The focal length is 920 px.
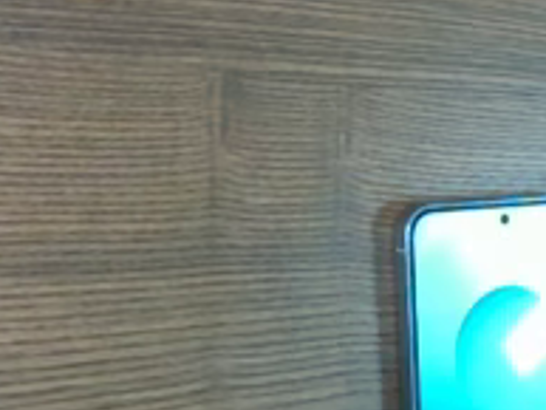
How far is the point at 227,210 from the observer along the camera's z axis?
0.244 m

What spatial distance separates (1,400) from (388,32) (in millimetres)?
138

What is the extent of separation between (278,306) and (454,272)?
0.173 ft

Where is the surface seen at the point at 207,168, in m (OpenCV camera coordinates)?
(-0.015, -0.009, 0.242)

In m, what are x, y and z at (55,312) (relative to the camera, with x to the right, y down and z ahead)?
(-0.049, 0.026, 0.226)

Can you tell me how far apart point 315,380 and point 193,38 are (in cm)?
9.4

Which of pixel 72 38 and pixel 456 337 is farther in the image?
pixel 456 337

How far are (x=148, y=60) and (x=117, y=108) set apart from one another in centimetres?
1.4

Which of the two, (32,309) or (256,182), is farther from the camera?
(256,182)

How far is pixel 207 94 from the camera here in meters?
0.242

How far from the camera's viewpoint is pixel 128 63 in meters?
0.234

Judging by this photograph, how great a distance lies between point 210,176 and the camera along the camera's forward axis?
242 millimetres

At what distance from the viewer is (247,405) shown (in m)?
0.246

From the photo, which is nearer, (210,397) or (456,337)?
(210,397)

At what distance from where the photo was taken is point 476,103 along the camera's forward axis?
277mm

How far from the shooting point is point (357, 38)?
0.259m

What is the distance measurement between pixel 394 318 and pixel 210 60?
3.42 inches

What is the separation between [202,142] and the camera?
241 millimetres

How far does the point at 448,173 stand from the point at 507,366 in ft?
0.202

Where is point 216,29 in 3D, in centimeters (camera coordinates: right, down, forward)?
(-1.2, -4.3, 24.3)

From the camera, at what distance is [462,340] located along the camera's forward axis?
265 mm
